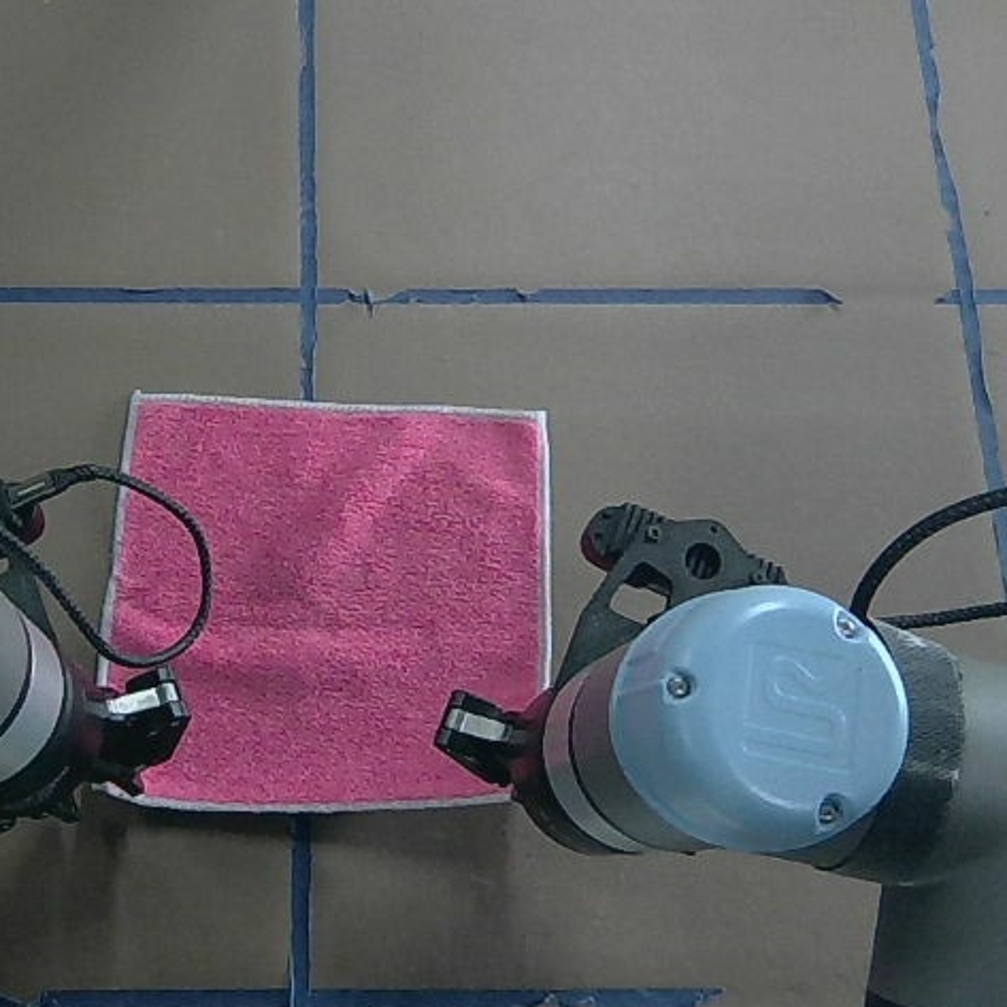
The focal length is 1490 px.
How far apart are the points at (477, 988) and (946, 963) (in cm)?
34.9
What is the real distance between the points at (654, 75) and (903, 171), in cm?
16.7
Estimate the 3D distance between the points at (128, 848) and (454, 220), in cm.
41.9
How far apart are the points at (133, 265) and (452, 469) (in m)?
0.232
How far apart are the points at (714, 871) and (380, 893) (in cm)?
17.6
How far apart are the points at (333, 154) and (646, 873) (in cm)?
46.8
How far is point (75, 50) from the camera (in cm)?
95.9
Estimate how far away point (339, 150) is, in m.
0.935
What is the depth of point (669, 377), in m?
0.881
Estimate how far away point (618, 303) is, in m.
0.897
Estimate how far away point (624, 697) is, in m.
0.460
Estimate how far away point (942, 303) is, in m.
0.897
